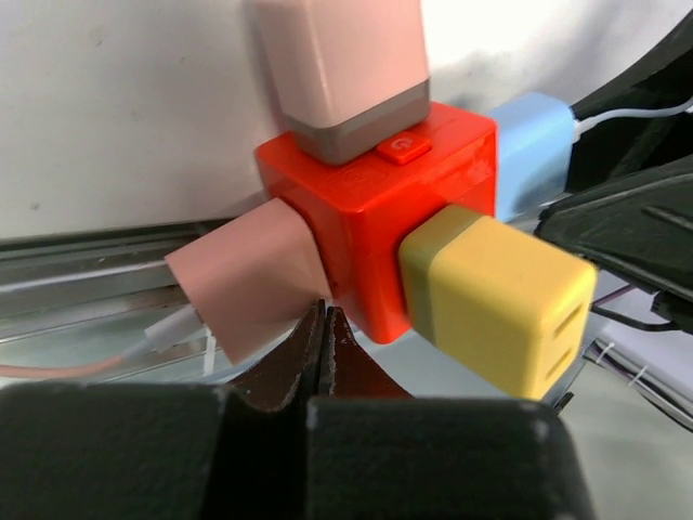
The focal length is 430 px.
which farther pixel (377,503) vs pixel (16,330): pixel (16,330)
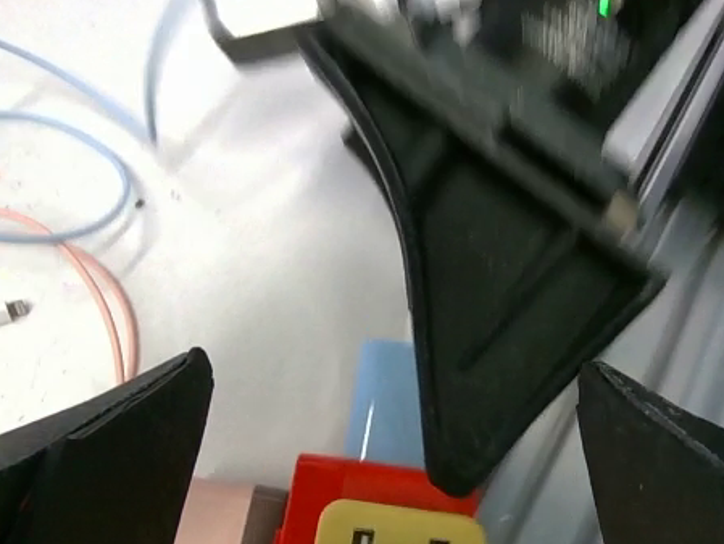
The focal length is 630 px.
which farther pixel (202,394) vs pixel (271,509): pixel (271,509)
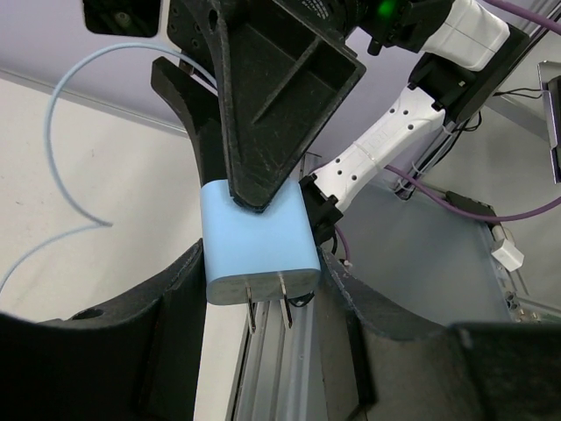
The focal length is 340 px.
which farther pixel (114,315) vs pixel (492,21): pixel (492,21)
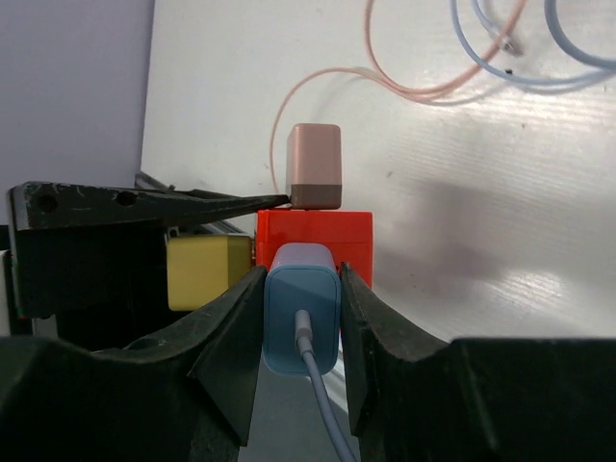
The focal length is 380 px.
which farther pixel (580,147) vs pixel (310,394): pixel (310,394)
